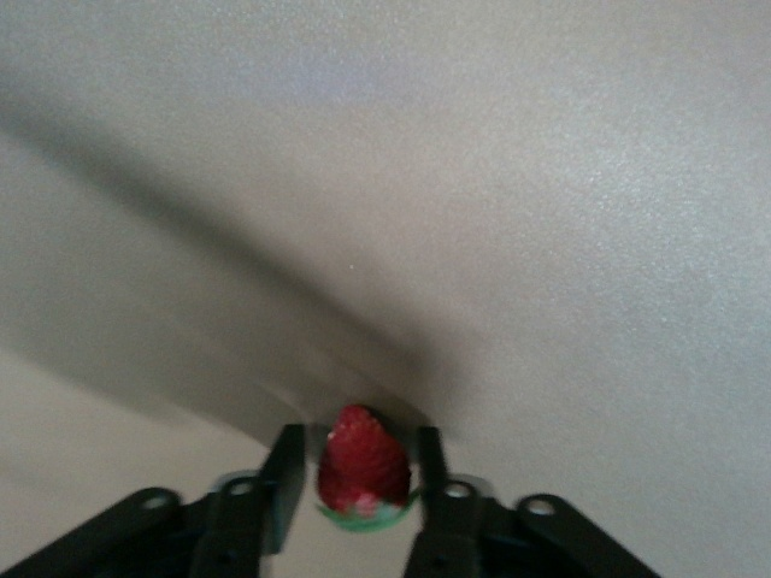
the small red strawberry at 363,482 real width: 2.7 cm
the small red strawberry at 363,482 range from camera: 13.5 cm
